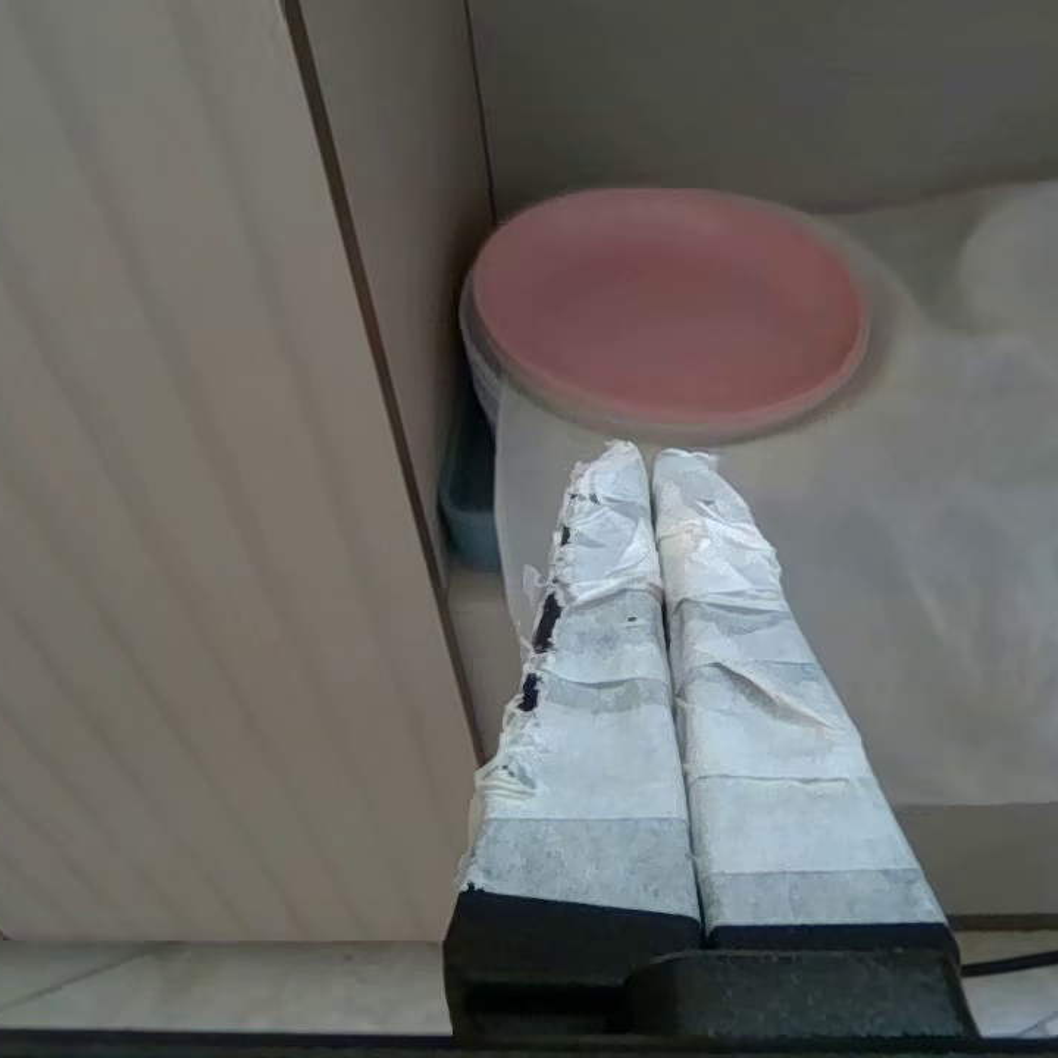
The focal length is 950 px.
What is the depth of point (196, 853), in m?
0.58
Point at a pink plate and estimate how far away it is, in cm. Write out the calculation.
Position in the image: (667, 303)
Opposite edges: (472, 284), (866, 331)
Size in pixels = sqrt((866 - 472)^2 + (331 - 284)^2) = 397 px
Physical size: about 19.4 cm
Depth = focal length * physical size / size in pixels = 950 * 19.4 / 397 = 46.4 cm
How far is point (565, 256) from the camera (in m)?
0.51
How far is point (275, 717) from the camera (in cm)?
48.1
